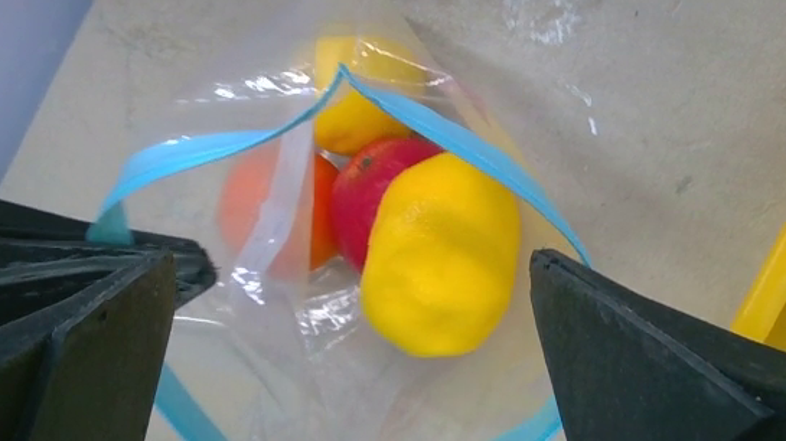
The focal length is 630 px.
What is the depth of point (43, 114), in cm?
54.1
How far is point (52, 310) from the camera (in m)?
0.108
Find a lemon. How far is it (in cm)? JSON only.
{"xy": [449, 225], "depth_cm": 23.1}
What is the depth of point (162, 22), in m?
0.494
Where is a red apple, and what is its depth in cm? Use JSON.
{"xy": [388, 156], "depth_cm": 30.3}
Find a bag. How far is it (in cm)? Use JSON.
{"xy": [312, 412], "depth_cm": 37.3}
